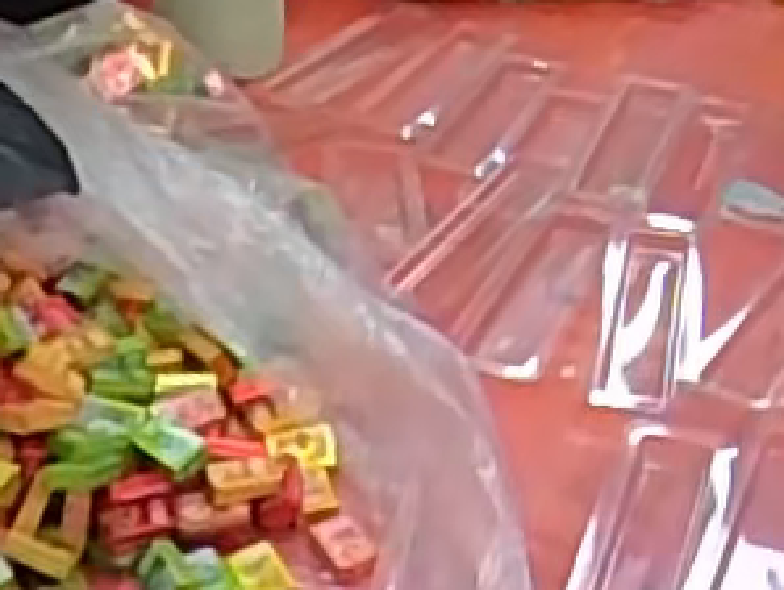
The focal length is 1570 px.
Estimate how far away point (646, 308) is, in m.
0.71
